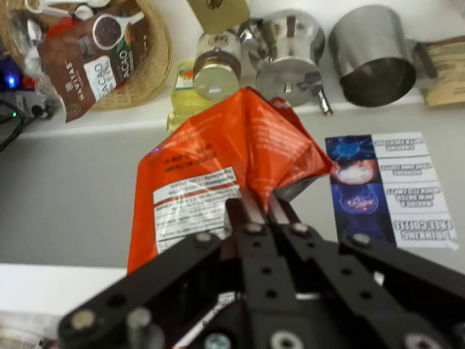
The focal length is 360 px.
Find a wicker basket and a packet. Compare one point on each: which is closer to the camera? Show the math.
Wicker basket: at (143, 85), depth: about 66.2 cm
Packet: at (92, 56), depth: about 54.5 cm
Comparison: 54.5 < 66.2
Closer to the camera: packet
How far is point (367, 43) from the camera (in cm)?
49.6
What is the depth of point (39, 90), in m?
0.619
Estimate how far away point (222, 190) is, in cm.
16.8
